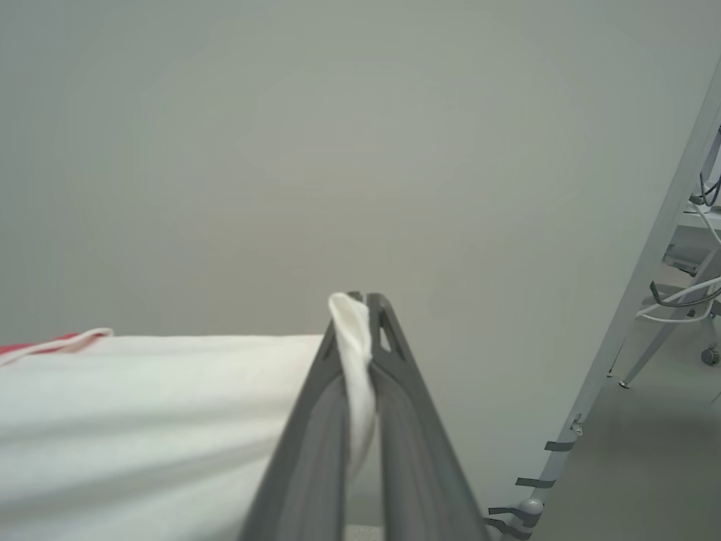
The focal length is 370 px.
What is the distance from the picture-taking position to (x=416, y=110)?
0.396 meters

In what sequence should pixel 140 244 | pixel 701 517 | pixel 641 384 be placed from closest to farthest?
pixel 140 244 → pixel 701 517 → pixel 641 384

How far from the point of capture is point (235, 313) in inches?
20.73

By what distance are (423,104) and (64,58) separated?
40.4cm

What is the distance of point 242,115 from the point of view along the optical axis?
406mm

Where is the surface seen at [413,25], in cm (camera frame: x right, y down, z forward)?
(5.3, -24.4, 36.2)

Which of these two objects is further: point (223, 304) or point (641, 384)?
point (641, 384)

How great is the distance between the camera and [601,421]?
131.5 centimetres

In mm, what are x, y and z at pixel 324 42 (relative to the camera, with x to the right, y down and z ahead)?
(-37, -234, 373)

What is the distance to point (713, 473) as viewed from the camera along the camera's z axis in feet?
3.711

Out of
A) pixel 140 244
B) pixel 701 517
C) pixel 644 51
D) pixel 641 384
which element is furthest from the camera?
pixel 641 384

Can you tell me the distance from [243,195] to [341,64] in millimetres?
186

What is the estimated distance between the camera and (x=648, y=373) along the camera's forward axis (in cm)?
159.7

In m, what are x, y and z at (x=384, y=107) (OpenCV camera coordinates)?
(0.026, -0.176, 0.396)

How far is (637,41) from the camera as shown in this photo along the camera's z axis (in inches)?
14.18

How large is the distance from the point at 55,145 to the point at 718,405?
2.172m

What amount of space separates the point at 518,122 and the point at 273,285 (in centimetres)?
35.6

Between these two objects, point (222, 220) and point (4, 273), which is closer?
point (222, 220)

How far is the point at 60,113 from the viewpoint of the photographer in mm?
431

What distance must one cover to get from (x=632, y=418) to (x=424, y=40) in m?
1.548

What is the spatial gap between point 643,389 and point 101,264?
6.141 feet

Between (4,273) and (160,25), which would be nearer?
(160,25)

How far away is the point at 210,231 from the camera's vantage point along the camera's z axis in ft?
1.558
